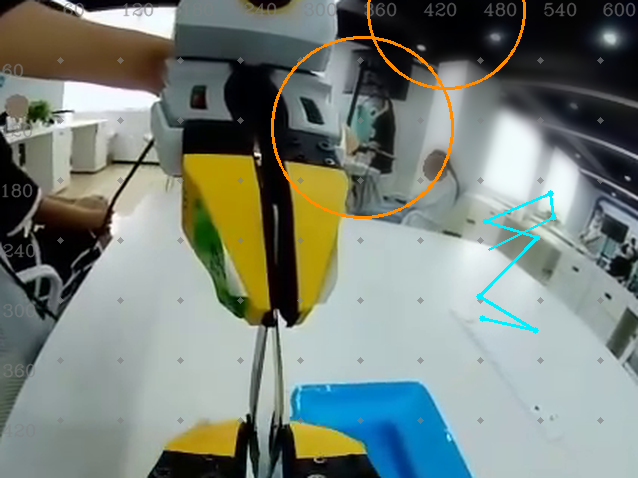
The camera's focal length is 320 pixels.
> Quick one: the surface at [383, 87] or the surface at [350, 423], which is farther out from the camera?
The surface at [383, 87]
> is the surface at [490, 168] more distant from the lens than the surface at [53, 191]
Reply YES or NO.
YES
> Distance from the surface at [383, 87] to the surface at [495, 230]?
Roughly 1.87 m
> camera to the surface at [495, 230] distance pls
Roughly 2.81 m
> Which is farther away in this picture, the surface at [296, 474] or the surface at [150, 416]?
The surface at [150, 416]
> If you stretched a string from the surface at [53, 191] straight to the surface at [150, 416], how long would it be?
Roughly 3.43 m
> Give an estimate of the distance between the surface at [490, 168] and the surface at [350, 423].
Roughly 5.07 m
